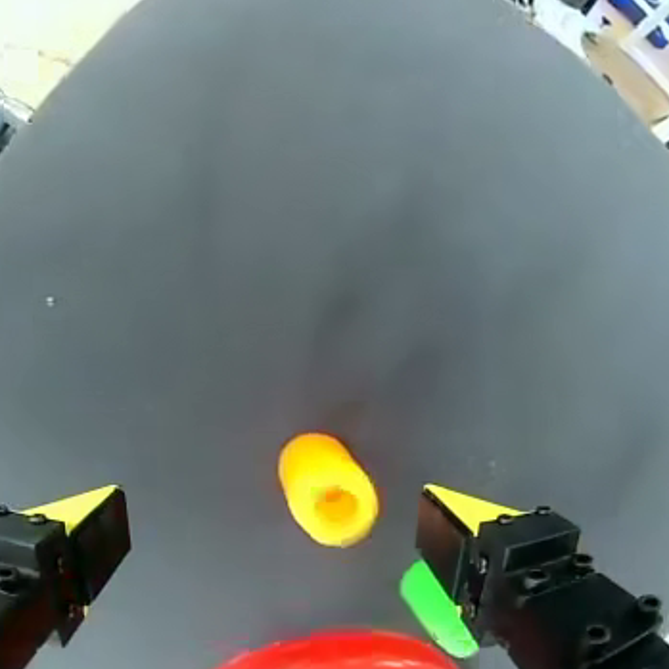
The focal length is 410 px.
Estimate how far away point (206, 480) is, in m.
0.174
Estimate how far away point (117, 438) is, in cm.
17.3
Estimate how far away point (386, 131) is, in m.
0.185
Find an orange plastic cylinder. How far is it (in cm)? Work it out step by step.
Position in the image: (330, 489)
Edge pixels: (294, 515), (357, 465)
Apparent size = sqrt((357 - 294)^2 + (515 - 465)^2) = 80 px
Physical size: about 2.6 cm
Depth = focal length * physical size / apparent size = 410 * 2.6 / 80 = 13.3 cm
